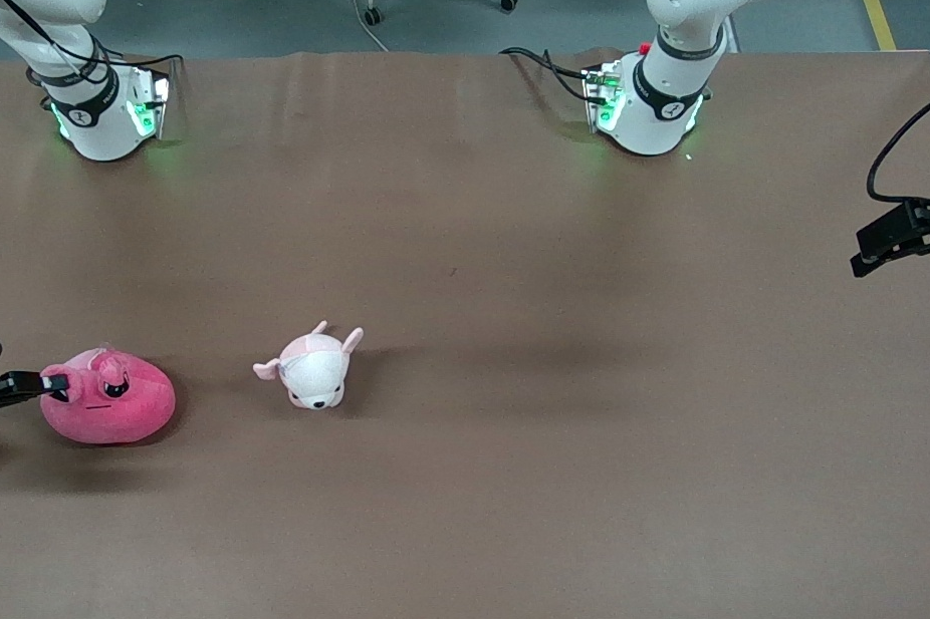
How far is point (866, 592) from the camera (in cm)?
99.2
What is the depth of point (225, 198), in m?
1.25
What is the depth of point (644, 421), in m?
1.09
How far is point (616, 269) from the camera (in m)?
1.19
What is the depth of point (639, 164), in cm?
126.4
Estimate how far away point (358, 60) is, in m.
1.36
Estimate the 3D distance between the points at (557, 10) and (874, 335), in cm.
185.1
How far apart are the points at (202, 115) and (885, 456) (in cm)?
135.9
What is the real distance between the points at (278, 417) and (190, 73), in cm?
76.1
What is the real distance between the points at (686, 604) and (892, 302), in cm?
66.5
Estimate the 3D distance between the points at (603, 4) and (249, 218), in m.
1.98
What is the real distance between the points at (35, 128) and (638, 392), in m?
1.25
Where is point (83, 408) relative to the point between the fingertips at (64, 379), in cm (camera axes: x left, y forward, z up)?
-1.2, 3.4, -4.3
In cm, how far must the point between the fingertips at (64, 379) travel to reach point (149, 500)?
24.8
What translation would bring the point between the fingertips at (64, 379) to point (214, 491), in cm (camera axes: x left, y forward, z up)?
-17.8, 13.3, -18.3
